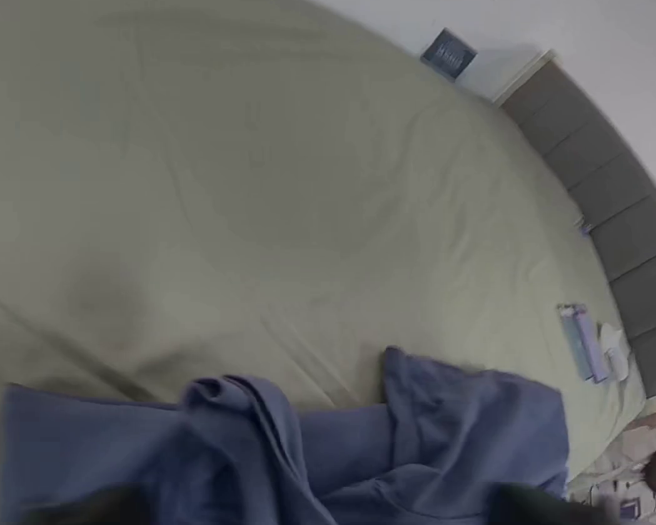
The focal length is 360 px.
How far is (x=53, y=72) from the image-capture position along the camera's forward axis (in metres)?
0.28

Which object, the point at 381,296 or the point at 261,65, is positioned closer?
the point at 381,296

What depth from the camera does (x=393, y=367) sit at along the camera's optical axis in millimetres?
291

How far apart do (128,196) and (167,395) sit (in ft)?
0.52

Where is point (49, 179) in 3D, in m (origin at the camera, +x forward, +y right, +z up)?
(0.218, -0.212, 0.074)

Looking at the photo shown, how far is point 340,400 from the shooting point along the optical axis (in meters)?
0.26

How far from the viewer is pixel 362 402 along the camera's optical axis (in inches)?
10.63

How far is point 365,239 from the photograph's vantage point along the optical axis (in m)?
0.39

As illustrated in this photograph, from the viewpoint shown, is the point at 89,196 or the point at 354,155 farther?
the point at 354,155

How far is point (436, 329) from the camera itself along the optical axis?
381mm

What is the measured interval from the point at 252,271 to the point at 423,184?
381mm

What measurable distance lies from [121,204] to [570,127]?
4.111 feet

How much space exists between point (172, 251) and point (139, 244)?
2.6 cm

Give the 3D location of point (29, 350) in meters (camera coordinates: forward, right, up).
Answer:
(0.155, -0.175, -0.044)

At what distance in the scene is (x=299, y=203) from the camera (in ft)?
1.19

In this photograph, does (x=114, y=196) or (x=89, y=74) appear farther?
(x=89, y=74)

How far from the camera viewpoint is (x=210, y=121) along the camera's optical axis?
359mm

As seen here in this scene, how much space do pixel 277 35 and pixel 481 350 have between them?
686mm

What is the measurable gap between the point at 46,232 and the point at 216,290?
0.13 metres

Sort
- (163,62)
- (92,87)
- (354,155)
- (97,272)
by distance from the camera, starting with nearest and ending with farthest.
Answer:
1. (97,272)
2. (92,87)
3. (163,62)
4. (354,155)

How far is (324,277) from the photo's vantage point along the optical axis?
32.3 centimetres

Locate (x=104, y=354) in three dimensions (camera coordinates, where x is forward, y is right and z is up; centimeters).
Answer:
(18.2, -13.5, -5.1)

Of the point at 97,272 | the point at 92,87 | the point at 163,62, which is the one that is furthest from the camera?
the point at 163,62
